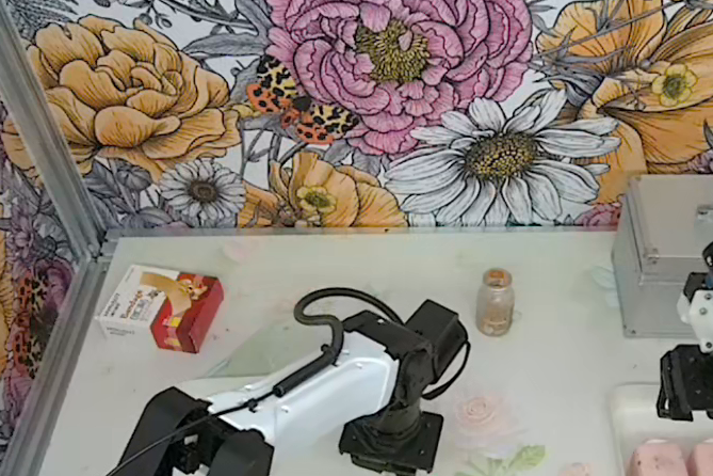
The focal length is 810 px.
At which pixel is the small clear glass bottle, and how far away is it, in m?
(496, 290), 1.055 m
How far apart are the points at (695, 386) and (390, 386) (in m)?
0.287
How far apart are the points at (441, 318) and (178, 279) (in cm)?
48.9
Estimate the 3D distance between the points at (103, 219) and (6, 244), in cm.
21.8
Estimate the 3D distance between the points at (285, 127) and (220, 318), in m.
0.283
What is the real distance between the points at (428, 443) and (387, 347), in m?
0.205
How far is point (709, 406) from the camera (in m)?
0.747
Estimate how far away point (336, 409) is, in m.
0.621
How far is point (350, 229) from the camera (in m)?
1.275
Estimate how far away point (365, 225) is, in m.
1.271
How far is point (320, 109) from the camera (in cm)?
110.6
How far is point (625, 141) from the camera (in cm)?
115.1
